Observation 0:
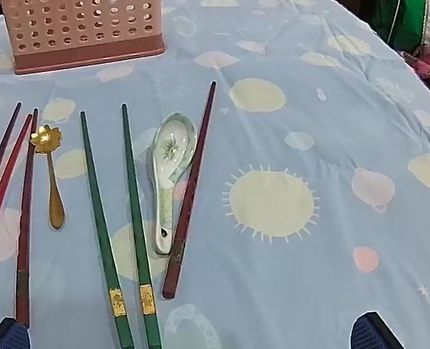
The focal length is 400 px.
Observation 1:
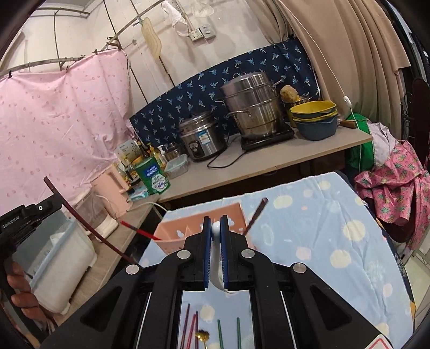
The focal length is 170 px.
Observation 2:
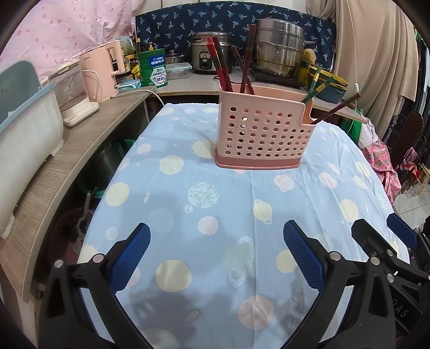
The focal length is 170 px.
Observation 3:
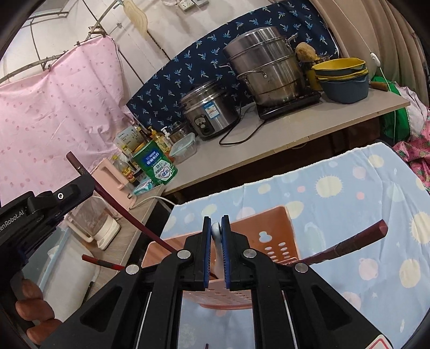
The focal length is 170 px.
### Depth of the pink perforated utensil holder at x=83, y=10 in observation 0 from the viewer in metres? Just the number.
0.402

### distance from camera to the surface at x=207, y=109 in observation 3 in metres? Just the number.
0.728

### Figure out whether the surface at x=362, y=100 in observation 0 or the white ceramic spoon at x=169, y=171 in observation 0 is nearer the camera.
white ceramic spoon at x=169, y=171 in observation 0

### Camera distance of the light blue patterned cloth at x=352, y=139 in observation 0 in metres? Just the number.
0.333

